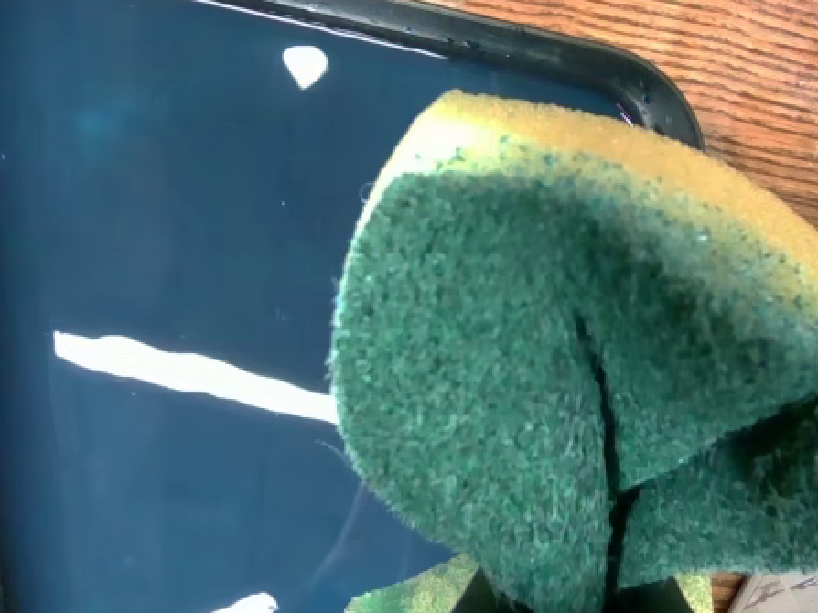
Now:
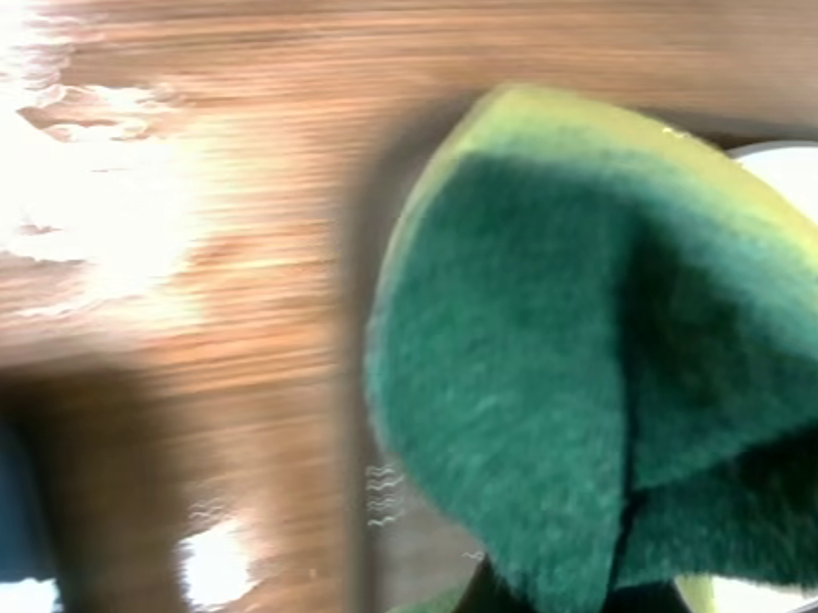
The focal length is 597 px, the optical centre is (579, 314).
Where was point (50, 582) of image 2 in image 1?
hidden
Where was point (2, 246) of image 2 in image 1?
out of view
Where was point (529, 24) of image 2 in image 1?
out of view
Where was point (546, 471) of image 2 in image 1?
moved
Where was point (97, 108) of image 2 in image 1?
out of view
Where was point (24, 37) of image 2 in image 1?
out of view
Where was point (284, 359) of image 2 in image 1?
out of view
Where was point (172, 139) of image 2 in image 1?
out of view
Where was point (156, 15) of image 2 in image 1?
out of view
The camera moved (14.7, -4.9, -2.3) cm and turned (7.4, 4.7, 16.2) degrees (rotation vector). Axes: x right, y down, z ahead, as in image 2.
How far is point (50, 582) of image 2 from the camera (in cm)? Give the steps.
In image 1: hidden, so can't triangulate
Depth by eye ≈ 19.6 cm
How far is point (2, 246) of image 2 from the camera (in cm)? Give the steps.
In image 1: out of view, so can't triangulate
Depth by eye ≈ 17.5 cm
